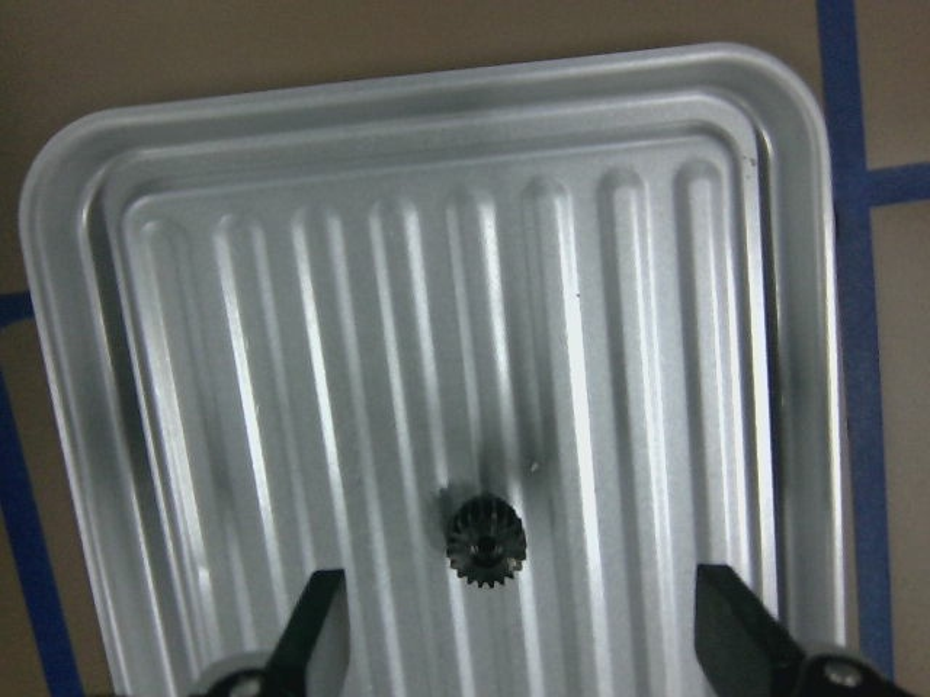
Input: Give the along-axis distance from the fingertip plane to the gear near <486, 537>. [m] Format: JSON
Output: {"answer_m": 0.020}
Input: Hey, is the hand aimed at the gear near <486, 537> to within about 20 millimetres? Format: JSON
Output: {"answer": true}
